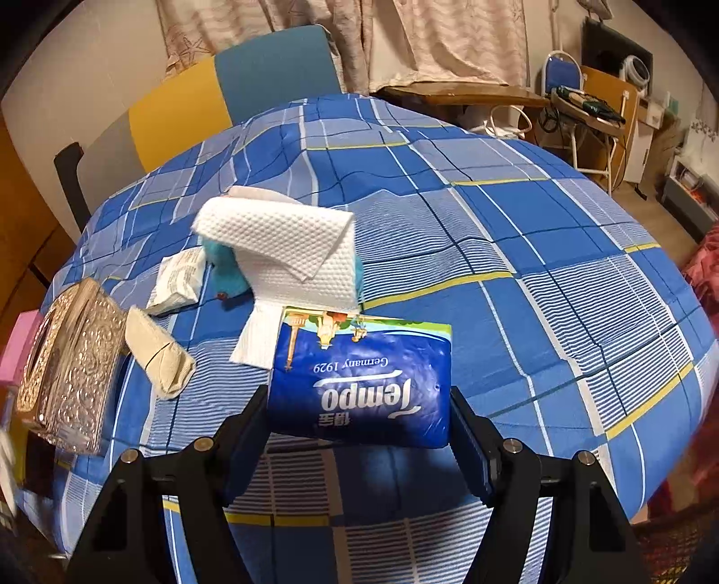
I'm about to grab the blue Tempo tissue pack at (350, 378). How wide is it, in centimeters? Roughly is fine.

Just about 7 cm.

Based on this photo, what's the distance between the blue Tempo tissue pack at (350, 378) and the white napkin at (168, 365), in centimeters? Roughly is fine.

They're about 18 cm apart.

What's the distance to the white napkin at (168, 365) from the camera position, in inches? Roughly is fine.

It's 7 in away.

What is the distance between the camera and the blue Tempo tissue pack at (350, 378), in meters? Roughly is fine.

It's roughly 0.10 m from the lens.

